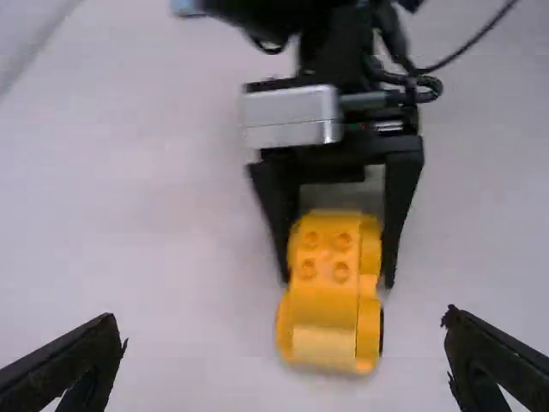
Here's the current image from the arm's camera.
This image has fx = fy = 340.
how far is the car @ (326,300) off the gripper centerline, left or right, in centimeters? right by 2.3
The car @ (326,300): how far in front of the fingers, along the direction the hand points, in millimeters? 66
